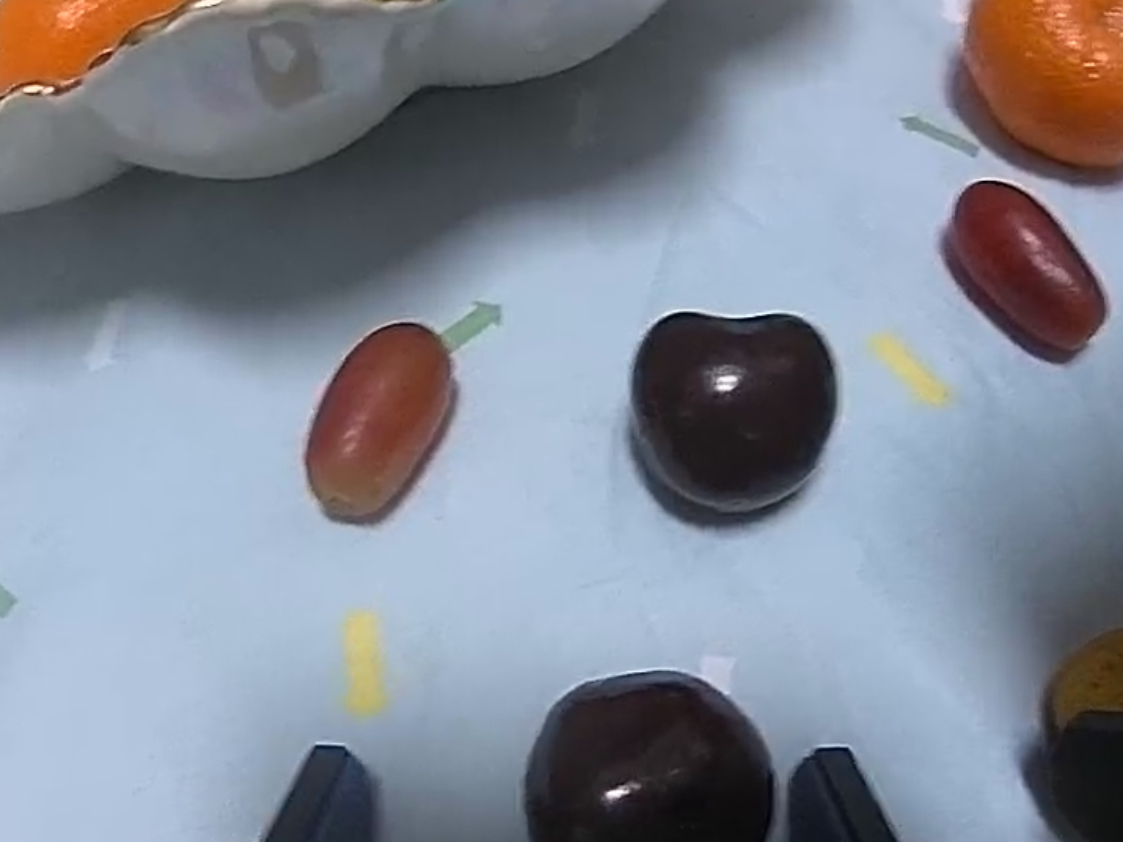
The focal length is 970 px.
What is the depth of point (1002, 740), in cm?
12.5
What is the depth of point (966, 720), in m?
0.127
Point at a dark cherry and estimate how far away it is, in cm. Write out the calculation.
Pixel: (646, 790)
Endpoints: (525, 810), (769, 756)
Size in the image = sqrt((769 - 525)^2 + (810 - 756)^2) = 250 px
Real size ≈ 2.9 cm
Distance from the camera = focal length * real size / size in the image = 970 * 2.9 / 250 = 11.3 cm
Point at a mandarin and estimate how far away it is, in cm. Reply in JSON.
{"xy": [1073, 46], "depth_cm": 14.5}
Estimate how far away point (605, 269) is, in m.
0.160
